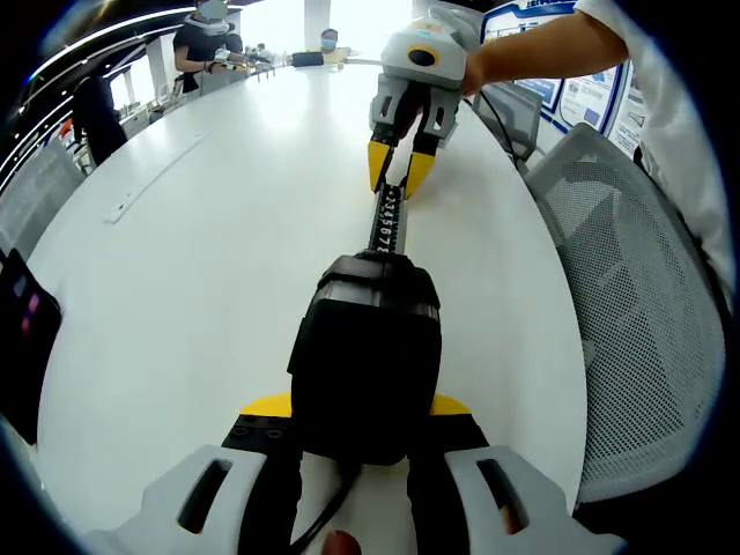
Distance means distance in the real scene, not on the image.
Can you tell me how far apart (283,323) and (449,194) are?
0.222 metres

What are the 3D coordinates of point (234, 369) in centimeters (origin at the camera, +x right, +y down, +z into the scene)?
(-8.7, 5.9, 14.0)

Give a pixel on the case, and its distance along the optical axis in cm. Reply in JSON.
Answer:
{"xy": [368, 353], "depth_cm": 6.4}

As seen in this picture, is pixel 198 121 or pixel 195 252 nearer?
pixel 195 252

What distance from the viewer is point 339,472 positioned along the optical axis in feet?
0.336

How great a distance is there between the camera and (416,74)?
0.539 feet

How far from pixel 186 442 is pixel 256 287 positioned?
13.2cm

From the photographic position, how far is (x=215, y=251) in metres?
0.194

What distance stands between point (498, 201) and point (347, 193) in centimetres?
18.7

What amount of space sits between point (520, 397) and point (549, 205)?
1.004 ft

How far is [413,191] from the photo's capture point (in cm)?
22.1

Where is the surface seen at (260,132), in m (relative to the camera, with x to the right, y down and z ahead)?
(-0.184, -0.268, 0.352)

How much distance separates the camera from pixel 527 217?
0.822 ft

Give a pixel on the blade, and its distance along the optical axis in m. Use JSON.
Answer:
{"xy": [387, 221], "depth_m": 0.202}

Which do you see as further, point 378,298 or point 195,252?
point 195,252

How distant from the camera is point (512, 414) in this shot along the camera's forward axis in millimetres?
131

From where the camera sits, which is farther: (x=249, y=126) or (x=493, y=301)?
(x=249, y=126)

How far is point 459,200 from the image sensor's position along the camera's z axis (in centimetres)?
25.3

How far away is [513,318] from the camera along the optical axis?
0.571 feet
